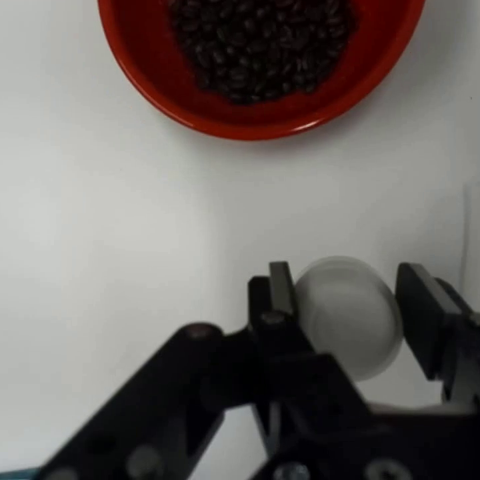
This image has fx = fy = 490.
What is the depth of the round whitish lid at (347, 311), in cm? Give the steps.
Real size ≈ 4.1 cm
Opposite edges: (314, 262), (385, 368)
Size in the image = sqrt((385 - 314)^2 + (368 - 262)^2) = 128 px
Depth = focal length * real size / size in the image = 490 * 4.1 / 128 = 15.7 cm
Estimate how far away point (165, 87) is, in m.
0.264
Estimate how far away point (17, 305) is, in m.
0.328
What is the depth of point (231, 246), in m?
0.305
